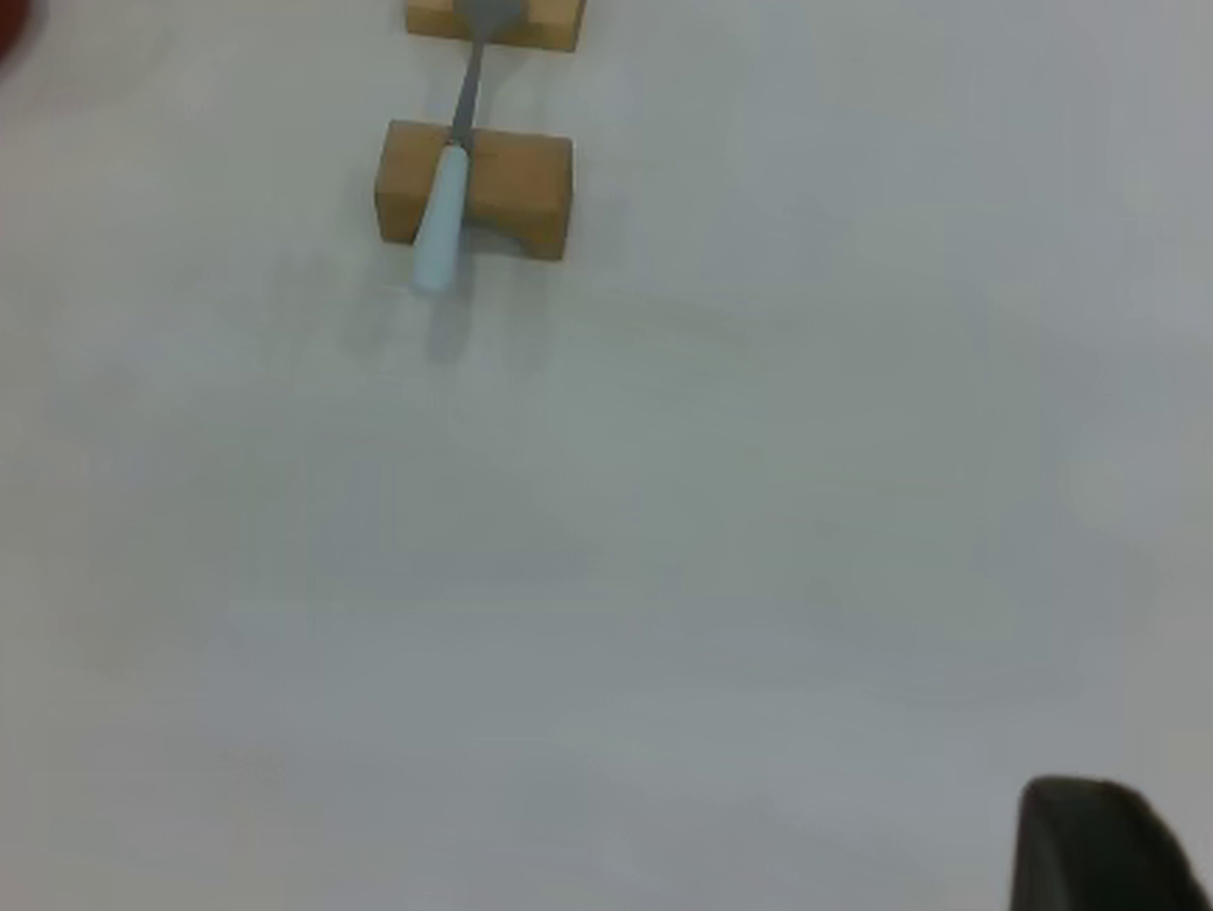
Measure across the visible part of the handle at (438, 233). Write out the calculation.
True size ≈ 4.7 cm
Edge pixels: (430, 291), (451, 147)
Size in pixels = √((451 - 430)² + (291 - 147)²) = 146 px
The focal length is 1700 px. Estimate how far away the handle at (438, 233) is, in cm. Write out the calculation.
Distance = focal length × true size / size in pixels = 1700 × 4.7 / 146 = 54.7 cm
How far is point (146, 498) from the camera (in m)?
0.518
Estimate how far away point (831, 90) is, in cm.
59.6
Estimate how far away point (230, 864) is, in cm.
46.5
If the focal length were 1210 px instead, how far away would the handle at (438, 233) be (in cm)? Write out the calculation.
Distance = focal length × true size / size in pixels = 1210 × 4.7 / 146 = 39.0 cm
